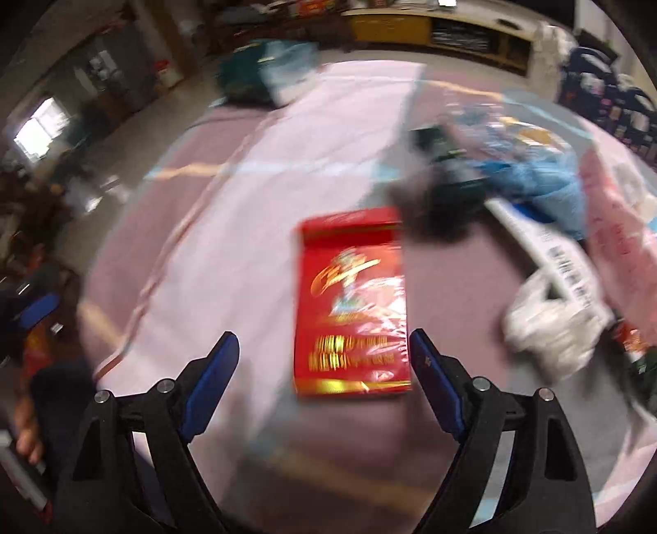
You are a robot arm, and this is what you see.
Say how far the surface at <113, 262> is from the surface at <144, 138>. Roughly is fine. Write numbers in words.

Two thousand six hundred fifty-four millimetres.

Depth check: which is nearer the camera, the surface at <239, 331> or the surface at <370, 433>?

The surface at <370, 433>.

I want to know how far the surface at <366, 259> is from the camera. Roughly is fine. Write numbers in words.

One hundred thirty-one millimetres.

Verify: the surface at <113, 262> has smaller depth from the camera than the surface at <144, 138>. Yes or no?

Yes.

Say the depth of the red packet near <353, 304>. Roughly is fine. Write numbers in words.

One hundred twenty-two millimetres.

how far is the red packet near <353, 304> from the surface at <391, 234> in real life
Roughly is fine. Write numbers in words.

Forty-three millimetres.

Need the closer of the surface at <162, 123> and the surface at <391, 234> to the camera.

The surface at <391, 234>.

In the actual world, the surface at <370, 433> is how far from the surface at <162, 123>? Roughly is fine. Write numbers in words.

Two thousand nine hundred eighteen millimetres.

